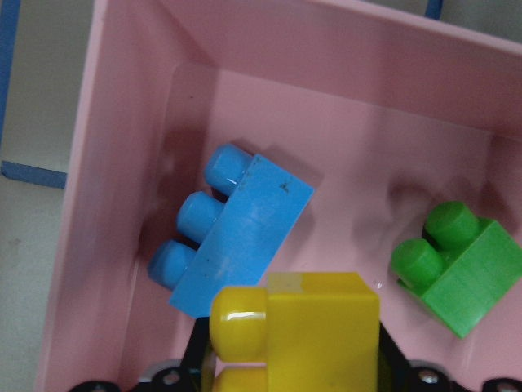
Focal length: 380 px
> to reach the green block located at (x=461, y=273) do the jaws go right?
yes
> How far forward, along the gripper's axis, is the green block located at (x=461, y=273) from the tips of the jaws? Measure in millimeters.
60
